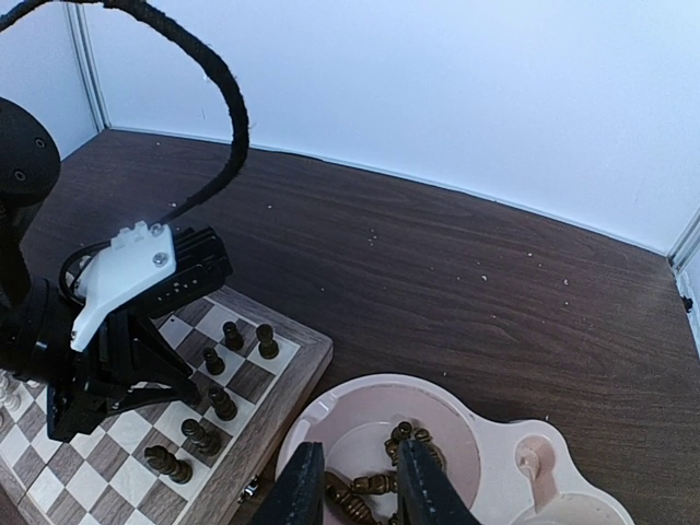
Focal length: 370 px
Distance from camera to the spot at [360, 424]: does it exceed 59 centimeters?
no
Distance from camera to the spot at [212, 378]: does it exceed 10 centimeters?
yes
Distance from camera to the spot at [211, 55]: does it exceed 20 centimeters?
no
Distance from camera to the spot at [264, 104]: does it exceed 70 centimeters?
no
Distance from camera to the spot at [319, 231]: does it exceed 30 centimeters?
yes
Distance from camera to the spot at [528, 323]: does it exceed 63 centimeters?
no
